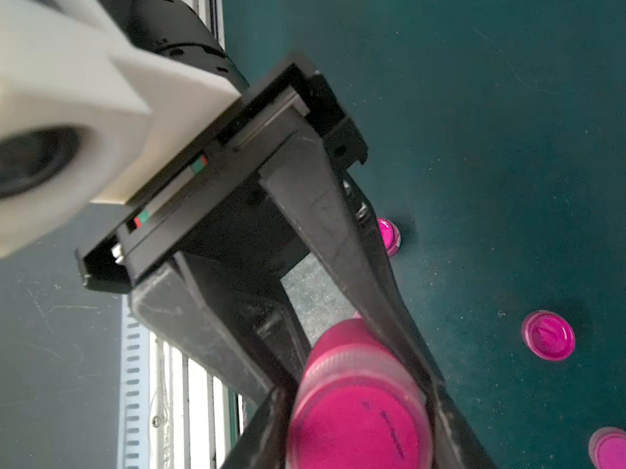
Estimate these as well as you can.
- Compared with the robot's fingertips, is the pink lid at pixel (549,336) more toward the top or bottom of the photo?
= top
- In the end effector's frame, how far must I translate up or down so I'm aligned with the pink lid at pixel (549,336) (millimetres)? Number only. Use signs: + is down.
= 117
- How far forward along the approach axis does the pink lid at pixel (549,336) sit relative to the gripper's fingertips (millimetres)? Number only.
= 140
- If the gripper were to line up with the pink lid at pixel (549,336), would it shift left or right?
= right
